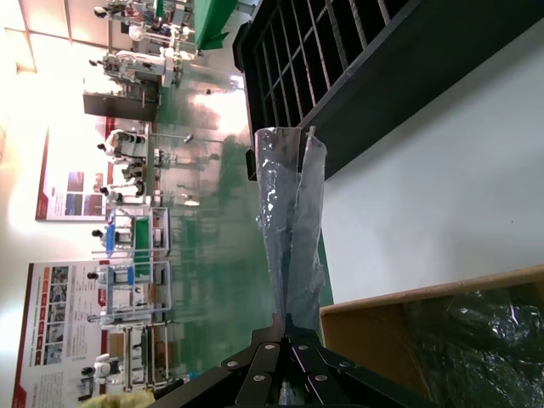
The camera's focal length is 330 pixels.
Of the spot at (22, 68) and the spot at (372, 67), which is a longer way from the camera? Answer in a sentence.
The spot at (22, 68) is further.

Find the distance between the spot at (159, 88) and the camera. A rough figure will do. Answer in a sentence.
I'd estimate 6.8 m.

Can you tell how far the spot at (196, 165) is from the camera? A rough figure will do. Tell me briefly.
Approximately 5.0 m.

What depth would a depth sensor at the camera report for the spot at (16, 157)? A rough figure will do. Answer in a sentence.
The camera is 6.4 m from the spot at (16, 157).

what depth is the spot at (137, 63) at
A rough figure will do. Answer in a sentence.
The spot at (137, 63) sits about 5.7 m away.

